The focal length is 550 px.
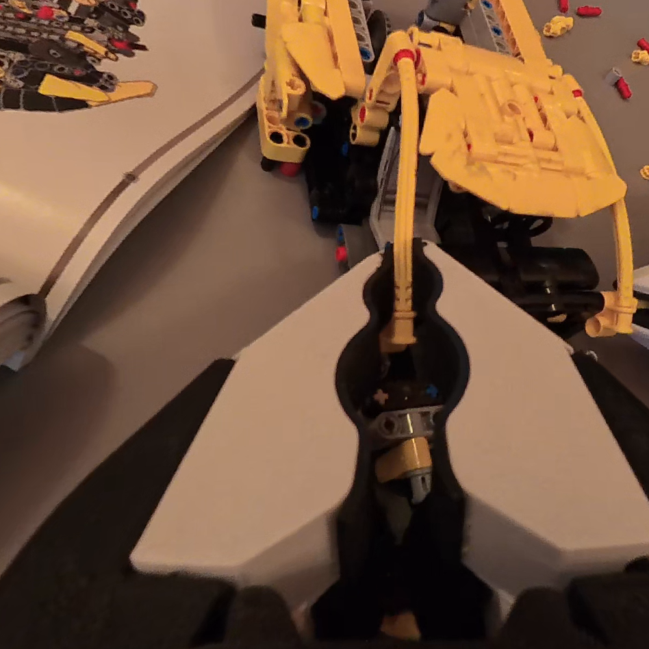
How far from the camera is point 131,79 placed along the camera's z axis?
0.19 metres

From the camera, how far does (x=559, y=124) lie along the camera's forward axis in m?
0.16

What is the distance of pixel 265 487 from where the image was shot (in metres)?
0.08

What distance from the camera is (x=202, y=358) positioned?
16.6cm

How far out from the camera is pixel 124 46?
0.20 metres

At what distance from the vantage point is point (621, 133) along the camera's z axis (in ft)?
0.94

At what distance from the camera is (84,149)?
0.524ft

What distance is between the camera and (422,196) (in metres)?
0.17
